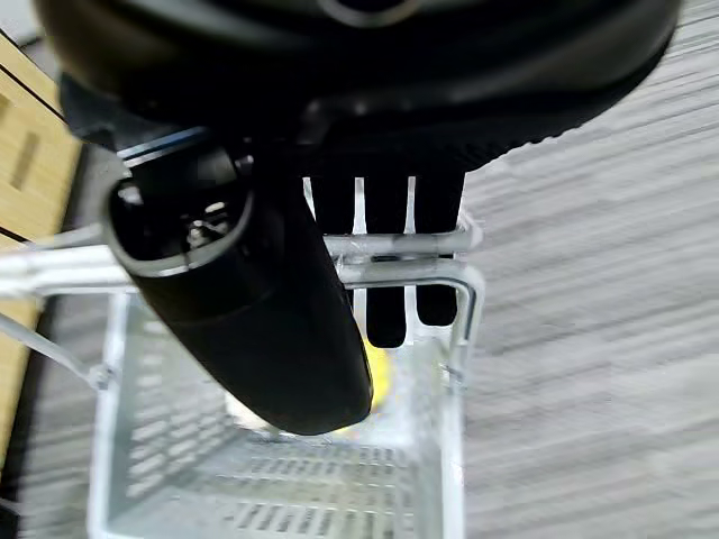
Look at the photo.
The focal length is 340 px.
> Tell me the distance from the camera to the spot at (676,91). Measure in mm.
725
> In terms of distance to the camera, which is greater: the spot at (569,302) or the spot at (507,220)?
spot at (507,220)
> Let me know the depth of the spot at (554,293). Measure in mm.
606
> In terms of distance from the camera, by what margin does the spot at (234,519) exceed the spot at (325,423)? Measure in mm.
207
